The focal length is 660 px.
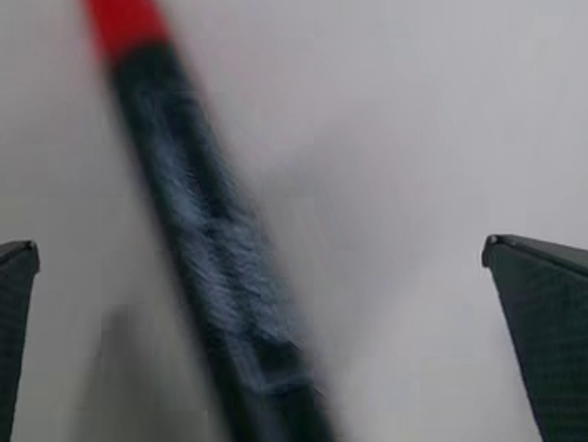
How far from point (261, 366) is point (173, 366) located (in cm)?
1.9

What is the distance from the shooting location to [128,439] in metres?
0.104

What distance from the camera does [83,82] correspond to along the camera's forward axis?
0.452ft

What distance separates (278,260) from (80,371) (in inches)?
1.63

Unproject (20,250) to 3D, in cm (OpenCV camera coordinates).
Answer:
(-4.0, 0.4, 9.1)

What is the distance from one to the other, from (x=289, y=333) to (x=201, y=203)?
0.027 metres

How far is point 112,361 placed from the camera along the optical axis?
0.110 m

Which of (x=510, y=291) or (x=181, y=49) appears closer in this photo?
(x=510, y=291)

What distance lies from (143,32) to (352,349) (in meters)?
0.076

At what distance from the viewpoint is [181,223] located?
0.113 m

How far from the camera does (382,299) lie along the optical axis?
4.82 inches

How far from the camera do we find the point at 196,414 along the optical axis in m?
0.110

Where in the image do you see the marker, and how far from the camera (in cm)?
(208,215), 11.4 cm

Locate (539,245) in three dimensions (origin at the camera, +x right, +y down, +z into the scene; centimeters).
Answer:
(3.2, 0.3, 9.3)

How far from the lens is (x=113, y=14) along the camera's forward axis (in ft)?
0.446

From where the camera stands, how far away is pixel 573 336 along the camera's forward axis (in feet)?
0.276
